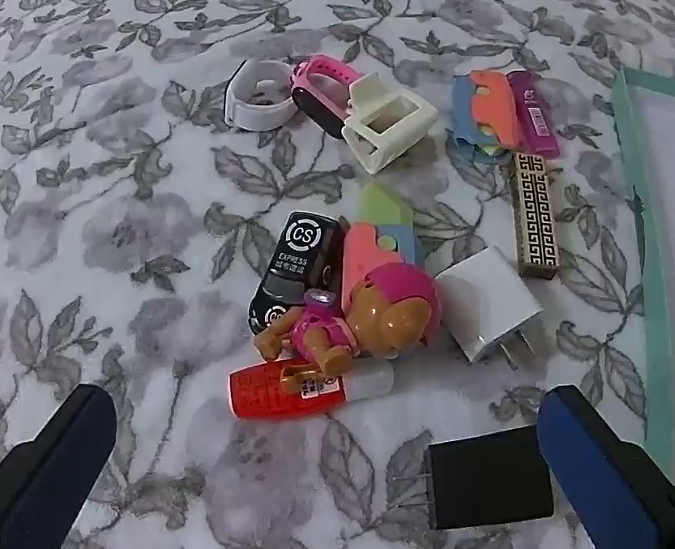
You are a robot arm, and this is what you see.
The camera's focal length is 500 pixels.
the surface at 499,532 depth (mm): 199
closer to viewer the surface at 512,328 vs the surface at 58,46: surface at 512,328
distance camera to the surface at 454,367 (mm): 240
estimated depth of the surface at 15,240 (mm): 288
